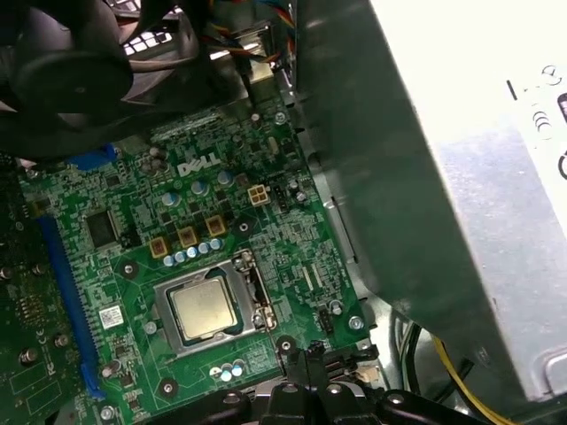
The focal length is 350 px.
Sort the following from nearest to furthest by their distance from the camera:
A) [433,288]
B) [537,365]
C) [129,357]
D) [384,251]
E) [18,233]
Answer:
[537,365]
[433,288]
[384,251]
[18,233]
[129,357]

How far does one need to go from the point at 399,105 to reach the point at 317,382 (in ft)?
0.29

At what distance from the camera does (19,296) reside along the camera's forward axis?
0.567 feet

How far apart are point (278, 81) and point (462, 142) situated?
0.17 meters

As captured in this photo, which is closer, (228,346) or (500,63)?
(500,63)

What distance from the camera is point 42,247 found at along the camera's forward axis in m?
0.20

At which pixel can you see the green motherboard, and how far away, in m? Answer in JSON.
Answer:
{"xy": [133, 265], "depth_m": 0.214}

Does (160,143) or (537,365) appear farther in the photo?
(160,143)

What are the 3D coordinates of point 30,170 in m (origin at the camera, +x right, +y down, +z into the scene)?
(-0.157, -0.029, 0.217)

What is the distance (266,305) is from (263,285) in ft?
0.04

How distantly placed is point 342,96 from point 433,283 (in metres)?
0.07

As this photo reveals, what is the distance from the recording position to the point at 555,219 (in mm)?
70

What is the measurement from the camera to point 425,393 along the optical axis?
205mm

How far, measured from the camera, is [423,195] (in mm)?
83

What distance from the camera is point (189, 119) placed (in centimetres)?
21.9

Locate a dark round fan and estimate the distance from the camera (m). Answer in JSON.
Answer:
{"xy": [62, 63], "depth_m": 0.107}

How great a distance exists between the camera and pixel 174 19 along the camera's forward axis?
5.57 inches

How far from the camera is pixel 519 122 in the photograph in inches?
2.83

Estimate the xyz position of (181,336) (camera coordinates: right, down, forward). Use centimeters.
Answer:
(-6.0, 7.1, 20.8)
